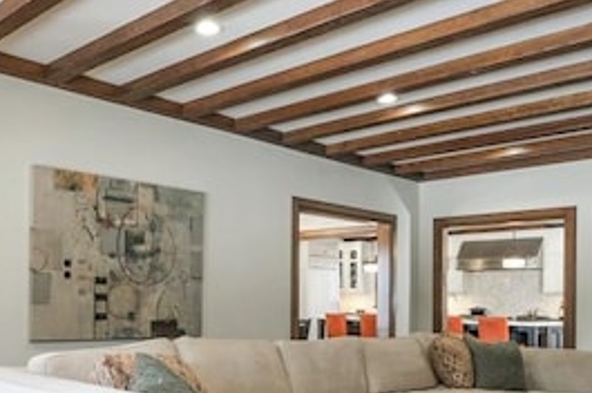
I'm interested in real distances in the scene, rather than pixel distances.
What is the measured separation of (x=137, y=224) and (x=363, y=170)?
308 centimetres

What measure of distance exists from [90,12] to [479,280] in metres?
9.37

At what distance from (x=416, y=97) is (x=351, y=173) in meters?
1.91

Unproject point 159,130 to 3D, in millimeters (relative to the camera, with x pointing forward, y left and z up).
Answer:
(5128, 1081, 492)

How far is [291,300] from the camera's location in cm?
601

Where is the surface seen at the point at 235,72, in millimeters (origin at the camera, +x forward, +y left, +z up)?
(4618, 438, 817)

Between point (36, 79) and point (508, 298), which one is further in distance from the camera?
point (508, 298)

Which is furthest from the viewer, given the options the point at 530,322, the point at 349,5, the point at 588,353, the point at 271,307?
the point at 530,322

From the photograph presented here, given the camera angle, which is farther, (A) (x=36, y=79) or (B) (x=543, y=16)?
(A) (x=36, y=79)

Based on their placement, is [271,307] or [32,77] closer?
[32,77]

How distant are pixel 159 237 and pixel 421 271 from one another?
150 inches

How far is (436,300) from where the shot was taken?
7.64 m

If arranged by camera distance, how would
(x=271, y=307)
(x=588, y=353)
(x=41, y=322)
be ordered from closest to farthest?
(x=41, y=322)
(x=588, y=353)
(x=271, y=307)

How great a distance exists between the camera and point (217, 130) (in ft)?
18.4

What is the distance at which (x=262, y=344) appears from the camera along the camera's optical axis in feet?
12.8

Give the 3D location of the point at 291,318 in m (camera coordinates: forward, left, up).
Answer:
(6.02, 0.06, -1.15)

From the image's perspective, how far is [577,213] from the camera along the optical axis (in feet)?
22.4

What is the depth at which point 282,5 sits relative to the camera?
3.61 metres

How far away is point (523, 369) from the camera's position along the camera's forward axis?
502cm

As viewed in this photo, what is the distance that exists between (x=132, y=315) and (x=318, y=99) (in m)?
2.11

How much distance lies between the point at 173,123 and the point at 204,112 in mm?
269

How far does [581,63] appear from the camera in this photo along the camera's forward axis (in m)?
4.48

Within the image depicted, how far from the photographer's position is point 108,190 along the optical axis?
461 cm
